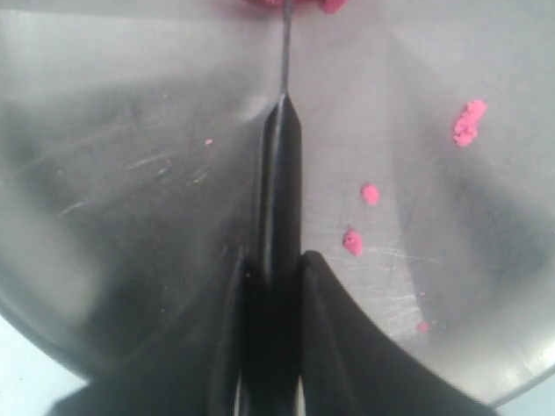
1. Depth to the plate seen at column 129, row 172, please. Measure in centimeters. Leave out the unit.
13
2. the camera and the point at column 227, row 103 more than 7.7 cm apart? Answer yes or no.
yes
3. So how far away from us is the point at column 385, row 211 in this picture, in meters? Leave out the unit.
0.14
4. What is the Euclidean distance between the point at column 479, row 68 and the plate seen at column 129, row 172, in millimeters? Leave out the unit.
115
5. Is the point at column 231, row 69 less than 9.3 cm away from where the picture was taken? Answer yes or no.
no
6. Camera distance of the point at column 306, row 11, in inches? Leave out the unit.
5
